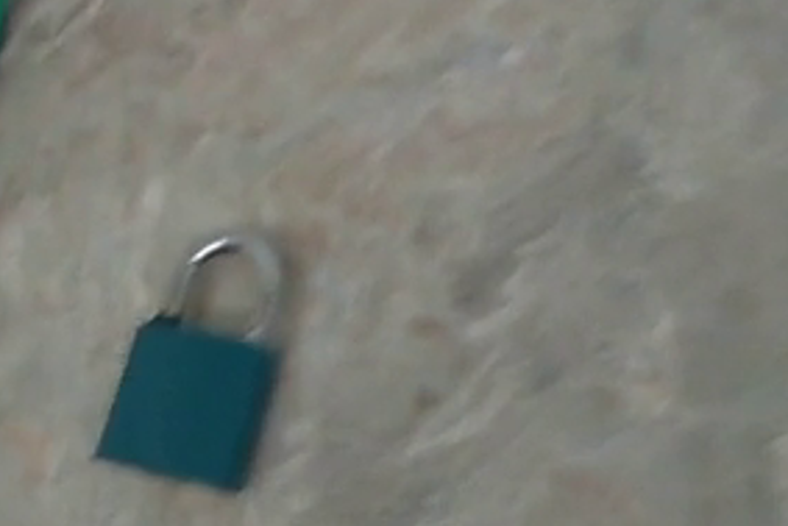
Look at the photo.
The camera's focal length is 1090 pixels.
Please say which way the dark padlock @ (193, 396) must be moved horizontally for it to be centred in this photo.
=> right
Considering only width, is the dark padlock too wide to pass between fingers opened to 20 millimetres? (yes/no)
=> yes
